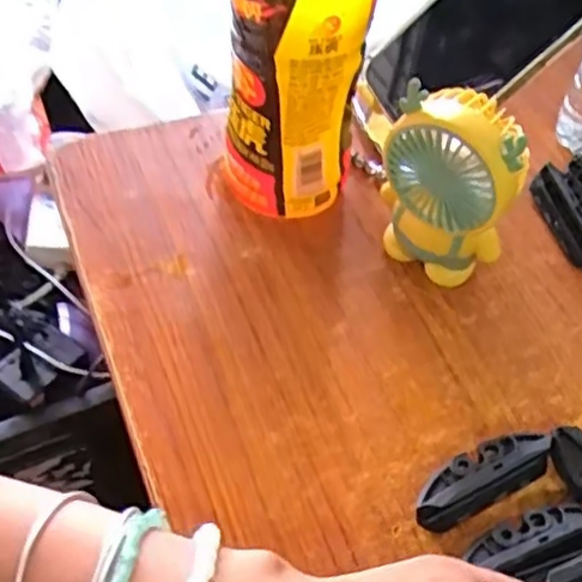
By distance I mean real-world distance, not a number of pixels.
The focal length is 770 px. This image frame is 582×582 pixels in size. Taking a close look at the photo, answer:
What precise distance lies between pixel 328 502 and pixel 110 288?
15.9 centimetres

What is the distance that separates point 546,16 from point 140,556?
32.9cm

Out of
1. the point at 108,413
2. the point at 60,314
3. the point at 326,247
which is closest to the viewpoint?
the point at 326,247

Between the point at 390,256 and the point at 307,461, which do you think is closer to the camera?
the point at 307,461

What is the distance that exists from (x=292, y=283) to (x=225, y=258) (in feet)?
0.127

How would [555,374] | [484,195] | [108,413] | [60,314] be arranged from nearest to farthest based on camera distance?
[484,195]
[555,374]
[108,413]
[60,314]

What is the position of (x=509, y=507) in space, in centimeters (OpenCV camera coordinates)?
(9.9, 9.8, 34.6)

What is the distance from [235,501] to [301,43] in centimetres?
20.4

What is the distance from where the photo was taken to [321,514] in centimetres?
34.1

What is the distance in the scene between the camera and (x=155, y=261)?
1.366 ft

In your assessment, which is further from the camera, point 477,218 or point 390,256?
point 390,256

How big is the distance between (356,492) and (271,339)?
3.51 inches

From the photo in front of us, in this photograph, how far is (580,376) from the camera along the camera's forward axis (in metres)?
0.392

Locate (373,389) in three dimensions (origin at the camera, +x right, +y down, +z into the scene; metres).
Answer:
(0.040, 0.049, 0.378)

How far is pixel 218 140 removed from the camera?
48.4 cm

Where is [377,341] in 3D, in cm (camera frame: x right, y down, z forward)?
(4.5, 2.6, 39.6)

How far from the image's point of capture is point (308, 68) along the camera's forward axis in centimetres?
35.8

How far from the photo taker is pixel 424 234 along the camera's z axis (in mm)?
397

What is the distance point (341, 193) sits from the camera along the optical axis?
44.5 centimetres

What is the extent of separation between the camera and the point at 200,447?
35.6 cm

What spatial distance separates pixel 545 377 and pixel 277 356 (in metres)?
0.138

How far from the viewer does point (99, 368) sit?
69.1 centimetres
